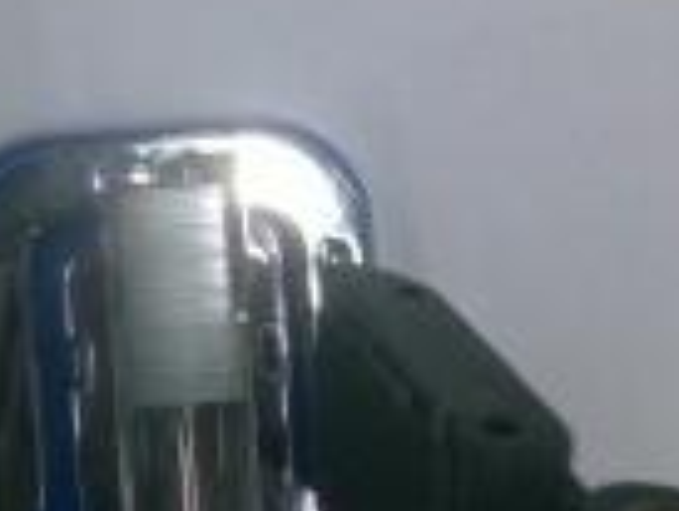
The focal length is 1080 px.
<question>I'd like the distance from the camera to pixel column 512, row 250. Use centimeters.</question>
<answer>About 16.0 centimeters from the camera.</answer>
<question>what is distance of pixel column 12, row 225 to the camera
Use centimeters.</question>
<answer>13.0 centimeters.</answer>
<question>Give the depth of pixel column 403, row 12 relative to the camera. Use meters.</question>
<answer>About 0.159 meters.</answer>
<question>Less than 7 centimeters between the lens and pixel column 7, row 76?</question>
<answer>No.</answer>
